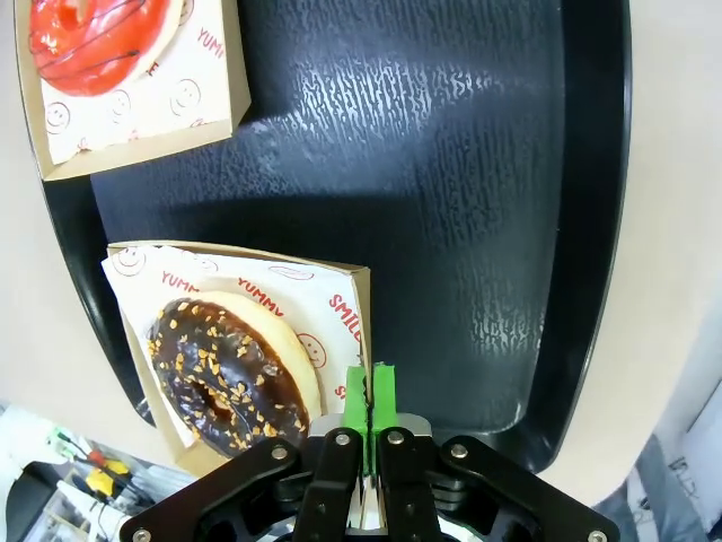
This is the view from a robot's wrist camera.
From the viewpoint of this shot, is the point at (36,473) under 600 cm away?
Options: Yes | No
Yes

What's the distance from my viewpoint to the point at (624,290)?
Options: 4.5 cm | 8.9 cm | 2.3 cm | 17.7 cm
17.7 cm

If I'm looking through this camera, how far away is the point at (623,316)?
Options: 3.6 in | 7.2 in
7.2 in

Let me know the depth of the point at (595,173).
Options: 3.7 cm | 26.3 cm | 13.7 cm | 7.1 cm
13.7 cm

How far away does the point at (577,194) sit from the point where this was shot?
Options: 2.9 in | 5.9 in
5.9 in

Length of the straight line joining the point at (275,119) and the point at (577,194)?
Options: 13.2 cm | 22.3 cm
13.2 cm

